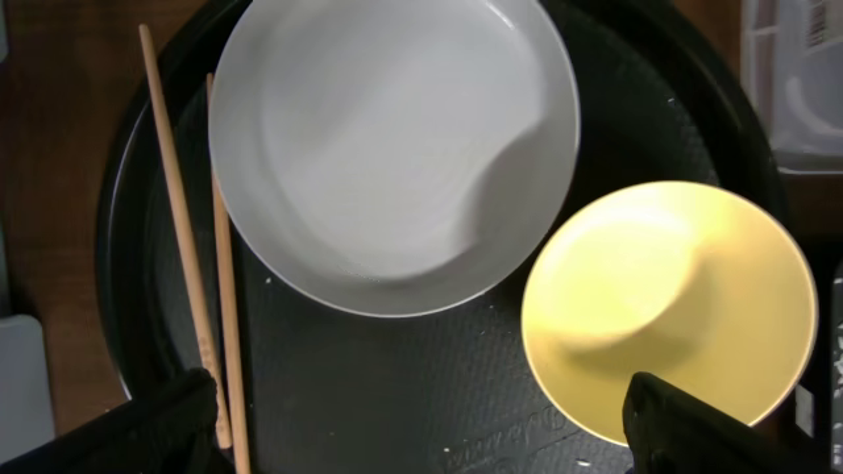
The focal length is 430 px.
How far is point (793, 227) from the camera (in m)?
0.217
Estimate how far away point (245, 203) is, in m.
0.231
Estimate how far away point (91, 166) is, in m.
0.258
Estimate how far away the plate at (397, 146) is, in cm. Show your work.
Real size ≈ 18.5 cm
Opposite edges: (212, 158), (576, 158)
Size in pixels = 576 - 212 = 364 px
Distance = focal length × real size / size in pixels = 430 × 18.5 / 364 = 21.9 cm
